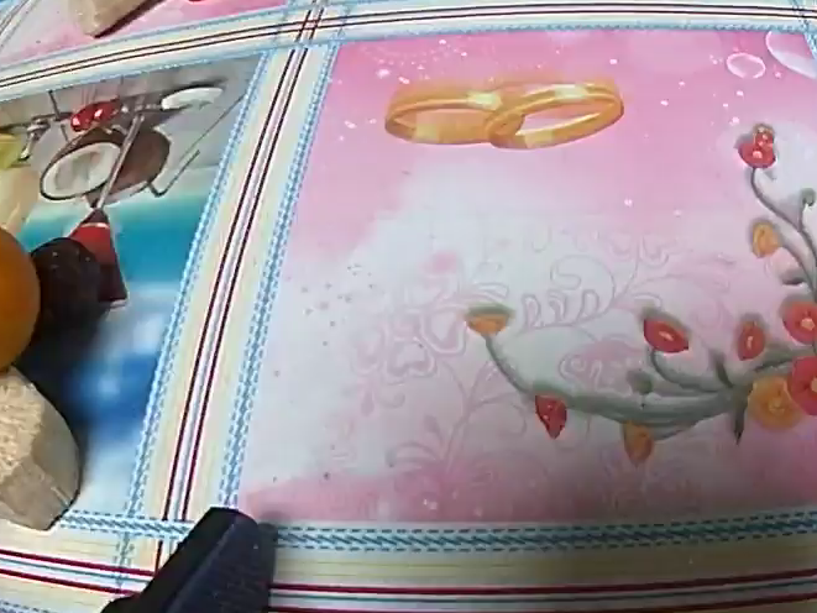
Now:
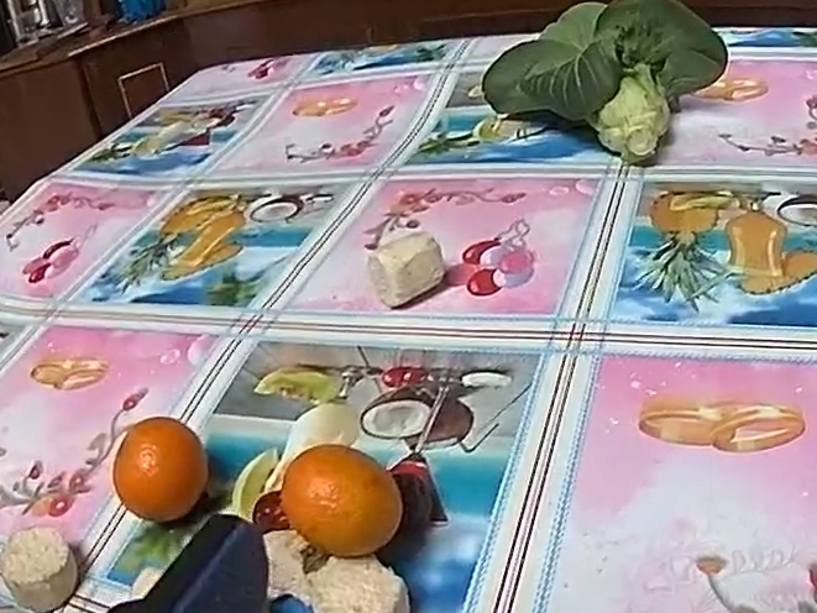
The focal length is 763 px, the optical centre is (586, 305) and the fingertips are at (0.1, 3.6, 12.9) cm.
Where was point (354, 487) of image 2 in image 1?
out of view
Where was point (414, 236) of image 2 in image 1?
out of view
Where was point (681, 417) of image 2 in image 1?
[445, 108]
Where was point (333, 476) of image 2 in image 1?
out of view
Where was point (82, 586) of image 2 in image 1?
out of view
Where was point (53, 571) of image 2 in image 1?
out of view
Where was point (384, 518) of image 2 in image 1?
[14, 310]
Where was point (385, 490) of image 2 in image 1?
[10, 268]
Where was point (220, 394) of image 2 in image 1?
out of view
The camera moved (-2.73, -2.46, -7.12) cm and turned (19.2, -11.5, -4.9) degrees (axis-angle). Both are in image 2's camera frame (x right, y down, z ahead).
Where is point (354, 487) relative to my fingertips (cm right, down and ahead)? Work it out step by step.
Match in image 1: out of view, so can't triangulate
Estimated depth ≈ 18.4 cm
Right of the camera ≈ -5.9 cm
Down from the camera ≈ 4.6 cm
Offset = (right, down, depth) - fingertips = (-5.9, 4.6, 18.4) - (0.1, 3.6, 12.9) = (-6.0, 1.0, 5.5) cm
If I closed now, would that point be between the fingertips? no
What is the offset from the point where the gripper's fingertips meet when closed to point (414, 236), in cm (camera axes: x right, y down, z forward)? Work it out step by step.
Match in image 1: out of view, so can't triangulate
Estimated depth ≈ 31.6 cm
Right of the camera ≈ -7.3 cm
Down from the camera ≈ -2.9 cm
Offset = (right, down, depth) - fingertips = (-7.3, -2.9, 31.6) - (0.1, 3.6, 12.9) = (-7.4, -6.5, 18.7) cm
If I closed now, would that point be between the fingertips? no
